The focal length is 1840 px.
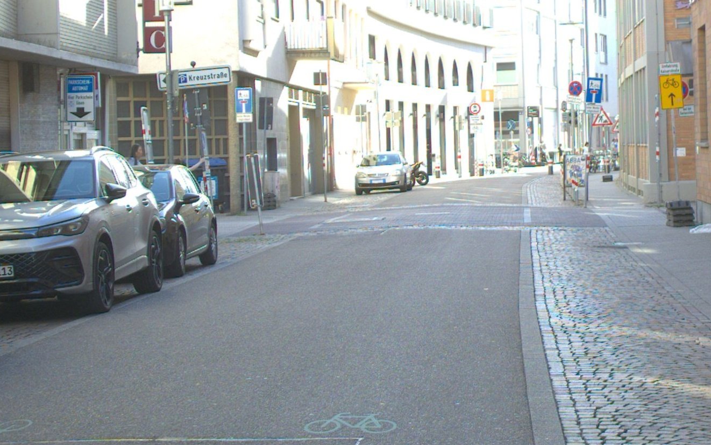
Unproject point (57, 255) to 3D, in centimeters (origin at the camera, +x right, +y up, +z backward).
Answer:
(-278, -30, -1730)

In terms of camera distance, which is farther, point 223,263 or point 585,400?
point 223,263

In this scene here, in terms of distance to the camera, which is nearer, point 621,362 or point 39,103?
point 621,362

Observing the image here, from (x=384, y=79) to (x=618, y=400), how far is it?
60717 millimetres

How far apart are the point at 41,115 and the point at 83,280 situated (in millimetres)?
12197

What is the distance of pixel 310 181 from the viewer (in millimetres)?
59352

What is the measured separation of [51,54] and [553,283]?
10626mm

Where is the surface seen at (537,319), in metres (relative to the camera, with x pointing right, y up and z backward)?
(1.58, -0.84, -15.98)

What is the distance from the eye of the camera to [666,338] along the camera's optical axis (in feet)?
46.8

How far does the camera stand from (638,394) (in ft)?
37.0

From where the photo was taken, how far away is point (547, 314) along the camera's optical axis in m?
16.5

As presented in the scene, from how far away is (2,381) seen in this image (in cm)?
1272

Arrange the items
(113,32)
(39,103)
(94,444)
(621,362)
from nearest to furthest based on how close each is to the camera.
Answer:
(94,444) < (621,362) < (39,103) < (113,32)

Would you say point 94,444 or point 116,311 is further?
point 116,311

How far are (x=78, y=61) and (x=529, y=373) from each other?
18767 millimetres

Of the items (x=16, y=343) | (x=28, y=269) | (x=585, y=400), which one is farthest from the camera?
(x=28, y=269)

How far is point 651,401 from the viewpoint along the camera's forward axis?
1107 centimetres

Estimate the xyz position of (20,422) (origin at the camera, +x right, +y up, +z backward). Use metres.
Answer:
(-1.94, -1.15, -10.78)

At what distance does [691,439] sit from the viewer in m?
9.62

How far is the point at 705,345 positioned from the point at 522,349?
139cm

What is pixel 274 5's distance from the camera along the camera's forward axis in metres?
48.5

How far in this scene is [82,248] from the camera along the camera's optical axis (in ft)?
57.3

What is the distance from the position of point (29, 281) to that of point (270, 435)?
791cm
